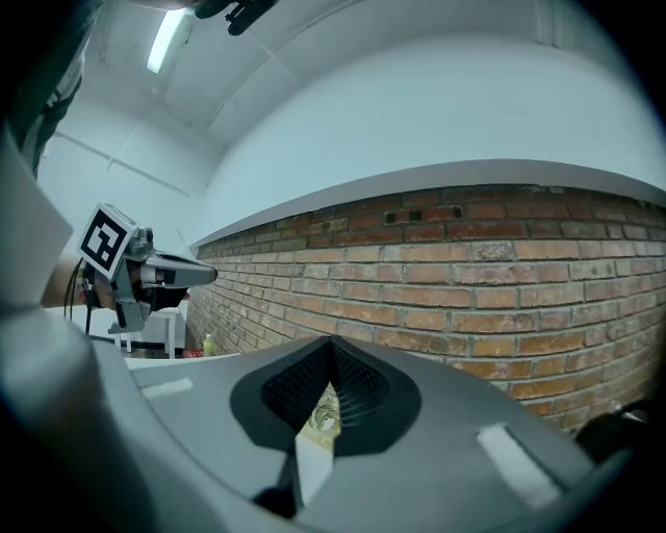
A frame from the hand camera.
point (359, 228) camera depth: 51.5 centimetres.
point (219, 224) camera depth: 91.2 centimetres.
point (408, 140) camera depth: 33.2 centimetres.
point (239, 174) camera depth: 94.2 centimetres.
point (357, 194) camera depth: 45.9 centimetres.
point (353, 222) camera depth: 53.5 centimetres.
